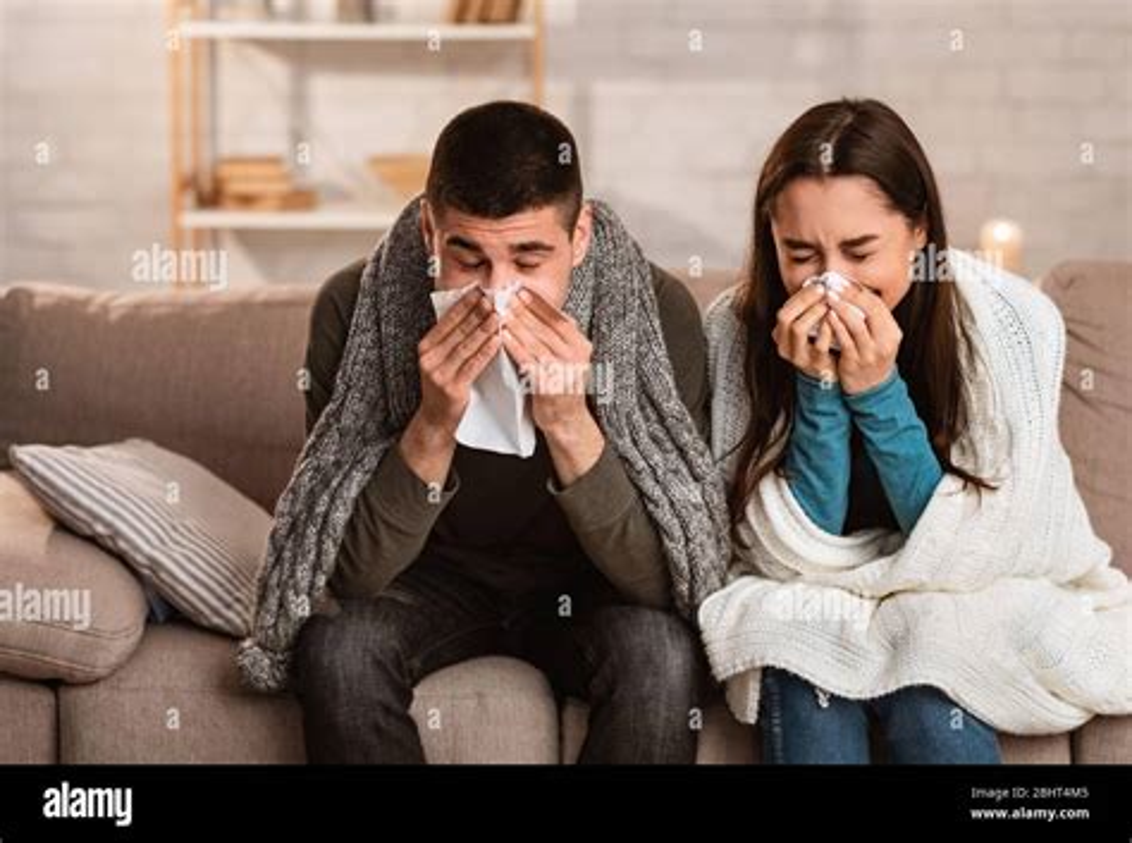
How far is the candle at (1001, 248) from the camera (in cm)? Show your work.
Edges: (1006, 218), (1006, 269)
Actual span: about 10.3 cm
Span in the image = 269 - 218 = 51 px
Focal length: about 1900 px
Depth = focal length * actual span / span in the image = 1900 * 10.3 / 51 = 383.7 cm
